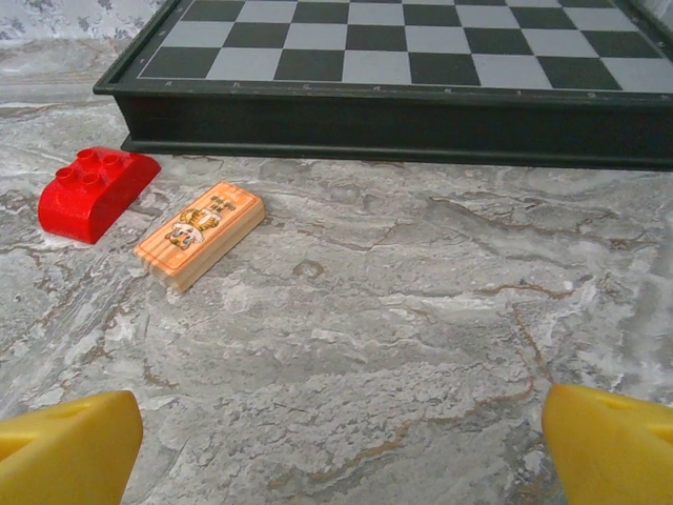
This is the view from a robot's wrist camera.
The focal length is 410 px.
[request] In a left-right flipped copy of this image, is the orange printed block at pixel x=179, y=253 to the left or right of the gripper?
[reply] Right
[request] If you guide a person facing the camera toward the orange printed block at pixel x=179, y=253 by clock directions, with 12 straight ahead, is it closer to 9 o'clock or 3 o'clock?
[reply] 3 o'clock
